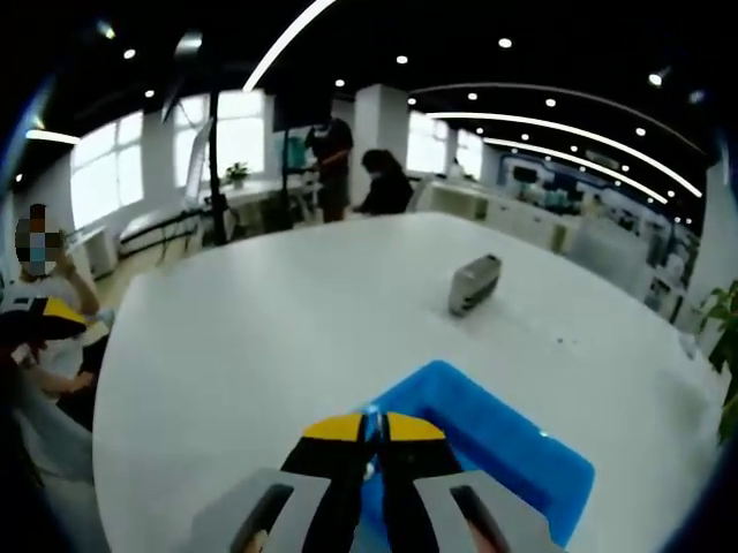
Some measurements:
The point at column 569, row 336 lies at roughly 0.29 meters from the camera.
The point at column 347, row 145 and the point at column 361, row 139 sit about 1.65 meters from each other.
In the comparison between the point at column 325, row 271 and the point at column 347, row 145, the closer to the camera is the point at column 325, row 271.
